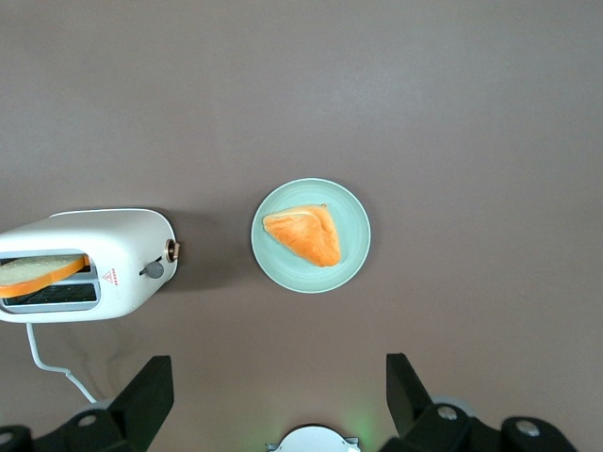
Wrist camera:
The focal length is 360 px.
The range from the camera to the toaster at (104, 254) is 472 mm.
As the crow flies, the point at (378, 32) to the toaster at (104, 254) is 512 mm.
The range from the camera to the point at (378, 32) is 557 mm.
The range from the camera to the point at (35, 218) is 629 mm.
The z-distance from the camera to the button at (155, 270) is 499 mm.
The distance from the camera to the point at (554, 145) is 596 mm.
Relative to the camera, the point at (71, 151) sits at a depth of 602 mm.
The scene depth at the point at (546, 314) is 667 mm.
